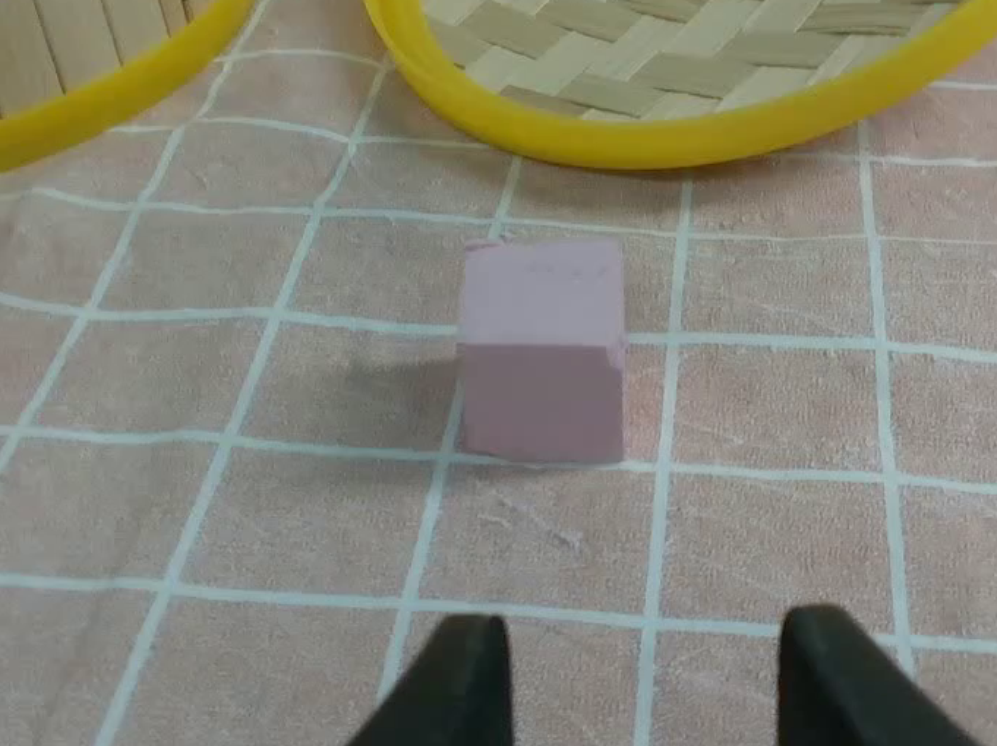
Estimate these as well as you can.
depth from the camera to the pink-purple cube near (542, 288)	27 centimetres
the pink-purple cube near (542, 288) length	5 centimetres
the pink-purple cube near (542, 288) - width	3 centimetres
